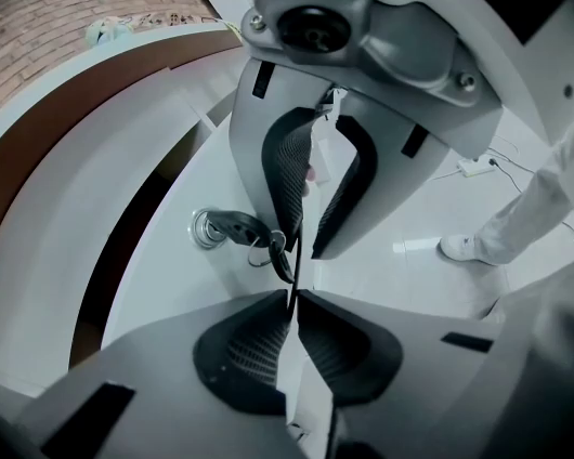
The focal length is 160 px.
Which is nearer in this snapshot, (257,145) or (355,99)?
(355,99)

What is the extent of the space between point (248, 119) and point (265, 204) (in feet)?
0.174

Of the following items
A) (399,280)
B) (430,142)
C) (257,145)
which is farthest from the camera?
(399,280)

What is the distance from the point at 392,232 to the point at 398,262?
0.125m

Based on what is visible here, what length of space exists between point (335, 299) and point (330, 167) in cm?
93.9

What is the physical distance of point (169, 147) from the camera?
0.125 metres

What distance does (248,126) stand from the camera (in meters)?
0.079

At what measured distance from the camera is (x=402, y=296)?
19.92 inches

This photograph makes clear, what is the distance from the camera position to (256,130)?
0.079 m

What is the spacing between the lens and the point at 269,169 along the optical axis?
0.308 feet

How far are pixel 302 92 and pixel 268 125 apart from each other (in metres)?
0.024

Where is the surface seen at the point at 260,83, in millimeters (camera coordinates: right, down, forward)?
(-13, -72, 63)

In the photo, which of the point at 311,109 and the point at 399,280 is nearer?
the point at 311,109

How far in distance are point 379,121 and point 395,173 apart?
27 mm

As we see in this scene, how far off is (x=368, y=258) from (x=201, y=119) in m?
0.661

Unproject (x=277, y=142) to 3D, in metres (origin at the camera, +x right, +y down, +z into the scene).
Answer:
(-0.005, -0.048, 0.083)

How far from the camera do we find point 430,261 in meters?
0.504

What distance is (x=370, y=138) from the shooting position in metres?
0.065

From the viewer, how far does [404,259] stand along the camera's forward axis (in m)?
0.547

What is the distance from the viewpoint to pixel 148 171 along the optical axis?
11.0 cm

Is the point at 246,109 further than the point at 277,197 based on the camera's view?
No

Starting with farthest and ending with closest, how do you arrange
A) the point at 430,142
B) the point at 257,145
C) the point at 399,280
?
the point at 399,280, the point at 257,145, the point at 430,142

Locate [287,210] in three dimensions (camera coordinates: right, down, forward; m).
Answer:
(0.000, -0.013, 0.108)
